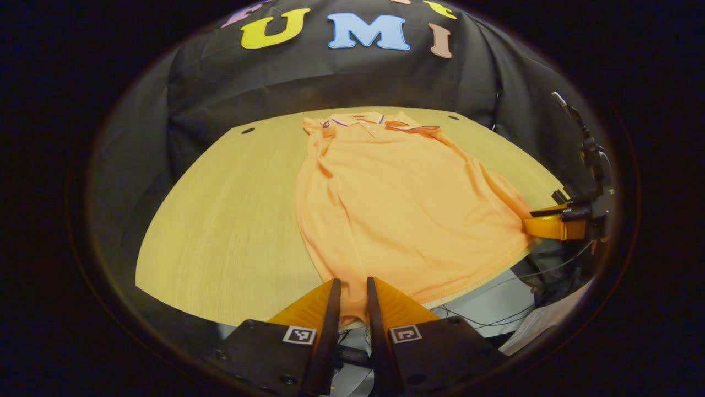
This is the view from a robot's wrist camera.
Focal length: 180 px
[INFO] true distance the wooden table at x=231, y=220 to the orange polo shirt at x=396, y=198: 24.0 cm
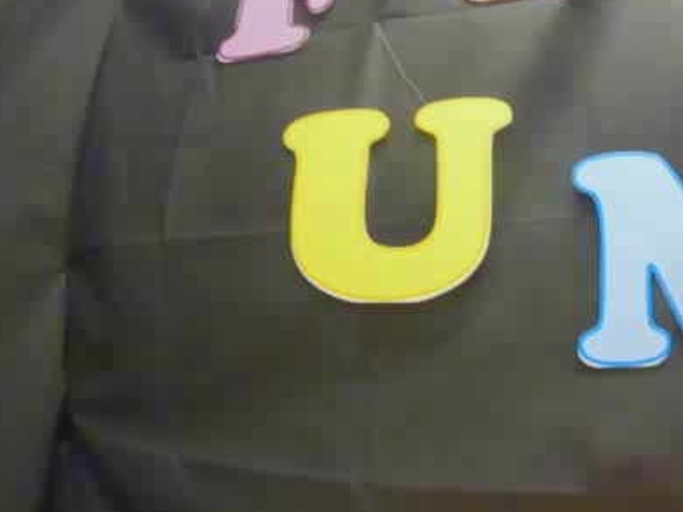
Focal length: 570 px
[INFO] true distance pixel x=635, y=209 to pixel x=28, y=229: 98.5 cm
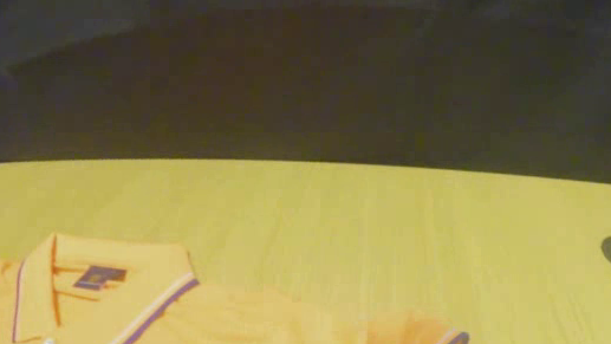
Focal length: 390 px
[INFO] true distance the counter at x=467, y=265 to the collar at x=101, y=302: 27.9 cm
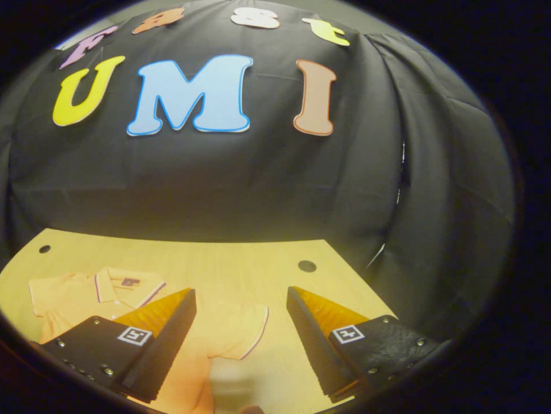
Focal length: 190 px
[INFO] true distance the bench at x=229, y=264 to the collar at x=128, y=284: 25.3 cm
